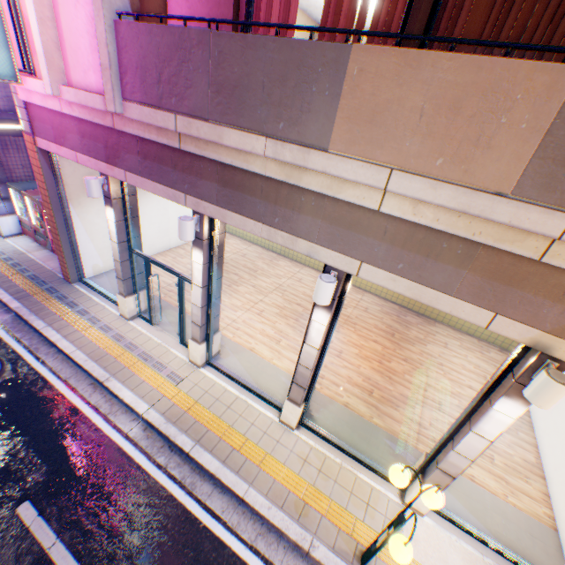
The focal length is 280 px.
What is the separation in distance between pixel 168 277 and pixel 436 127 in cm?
998

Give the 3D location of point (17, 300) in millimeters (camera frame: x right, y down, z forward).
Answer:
(-7931, 541, 8445)

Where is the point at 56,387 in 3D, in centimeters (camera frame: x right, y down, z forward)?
(-530, 247, 661)

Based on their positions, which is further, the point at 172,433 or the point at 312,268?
the point at 312,268

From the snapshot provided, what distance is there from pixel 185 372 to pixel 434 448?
18.8ft

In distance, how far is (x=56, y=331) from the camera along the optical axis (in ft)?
25.4

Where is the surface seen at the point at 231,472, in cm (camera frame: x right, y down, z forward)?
(-100, 374, 555)

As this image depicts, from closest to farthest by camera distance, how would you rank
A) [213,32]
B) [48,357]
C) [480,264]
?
1. [480,264]
2. [213,32]
3. [48,357]

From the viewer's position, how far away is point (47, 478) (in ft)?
16.9

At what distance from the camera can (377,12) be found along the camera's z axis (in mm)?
4094

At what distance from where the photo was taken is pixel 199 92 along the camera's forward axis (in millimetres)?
4152

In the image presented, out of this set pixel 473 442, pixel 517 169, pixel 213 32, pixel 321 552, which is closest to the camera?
pixel 517 169

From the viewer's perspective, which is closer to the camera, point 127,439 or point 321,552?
point 321,552

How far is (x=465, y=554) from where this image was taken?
5.08 metres

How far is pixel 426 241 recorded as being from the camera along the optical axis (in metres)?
3.58

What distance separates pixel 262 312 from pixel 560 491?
8384 millimetres

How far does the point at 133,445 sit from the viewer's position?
5.86 m

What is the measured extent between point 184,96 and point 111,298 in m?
7.10

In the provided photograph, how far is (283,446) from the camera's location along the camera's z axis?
6.16 meters

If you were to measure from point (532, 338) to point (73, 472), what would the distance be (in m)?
7.74

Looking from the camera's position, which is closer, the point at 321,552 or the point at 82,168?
the point at 321,552

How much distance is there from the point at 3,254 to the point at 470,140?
14.1m

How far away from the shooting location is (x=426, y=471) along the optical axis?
5.20 m
